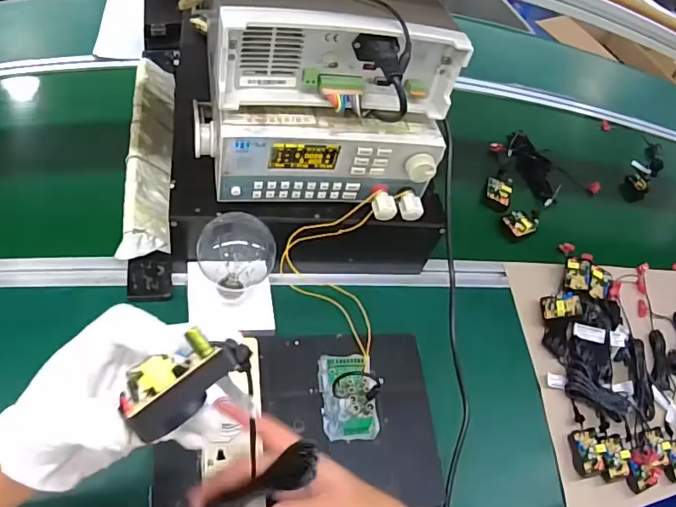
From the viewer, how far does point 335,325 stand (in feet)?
1.779

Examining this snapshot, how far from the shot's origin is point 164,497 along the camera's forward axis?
0.412 meters

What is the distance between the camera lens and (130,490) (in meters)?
0.405

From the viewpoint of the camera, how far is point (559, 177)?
0.877 m

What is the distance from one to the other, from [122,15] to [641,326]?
1.029m

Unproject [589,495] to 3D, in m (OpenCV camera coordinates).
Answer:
(0.317, 0.278, 0.532)

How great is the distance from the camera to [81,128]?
2.638ft

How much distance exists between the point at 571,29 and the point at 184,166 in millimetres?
1758

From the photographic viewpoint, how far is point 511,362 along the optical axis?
609mm

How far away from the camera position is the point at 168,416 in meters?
0.209

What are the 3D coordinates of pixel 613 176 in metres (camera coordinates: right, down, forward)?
(0.565, -0.167, 0.953)

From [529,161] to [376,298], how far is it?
467 millimetres

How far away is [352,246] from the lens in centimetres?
62.4

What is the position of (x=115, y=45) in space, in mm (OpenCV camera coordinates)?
(-369, -372, 799)

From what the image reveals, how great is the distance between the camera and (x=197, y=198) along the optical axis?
50.6cm
